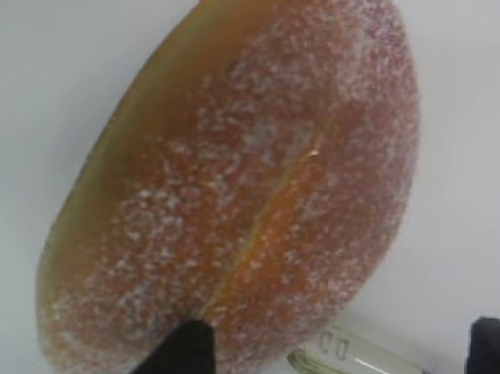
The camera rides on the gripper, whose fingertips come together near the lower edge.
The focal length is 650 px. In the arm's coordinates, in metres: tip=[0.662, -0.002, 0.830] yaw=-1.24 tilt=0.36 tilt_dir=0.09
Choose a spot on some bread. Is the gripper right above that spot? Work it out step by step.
Bread: at (238, 197)
Where the gripper would land: (330, 336)
Error right in the image ≈ -0.019 m
Error up in the image ≈ 0.032 m
Image right, in the arm's axes = (cos(yaw), sin(yaw)) = (cos(-1.24), sin(-1.24)) = (0.325, -0.946)
Image up, in the arm's axes = (-sin(yaw), cos(yaw)) = (0.946, 0.325)
Move = error right × image right + error up × image up = -0.019 × (0.325, -0.946) + 0.032 × (0.946, 0.325) = (0.024, 0.028) m
New position = tip + move = (0.662, -0.002) + (0.024, 0.028) = (0.686, 0.026) m
Distance to move = √(0.024² + 0.028²) = 0.037 m
Lined up (within 0.02 m)? 0.037 ≥ 0.02, so no
